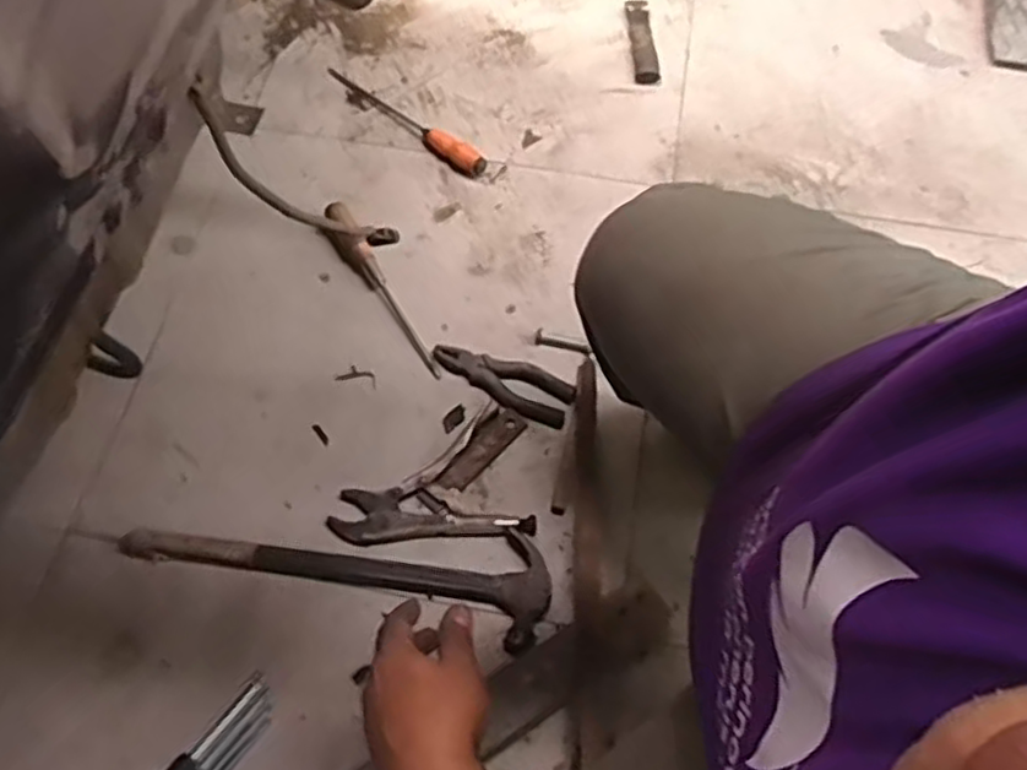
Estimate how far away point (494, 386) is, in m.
0.970
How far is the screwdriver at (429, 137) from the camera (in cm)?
115.4
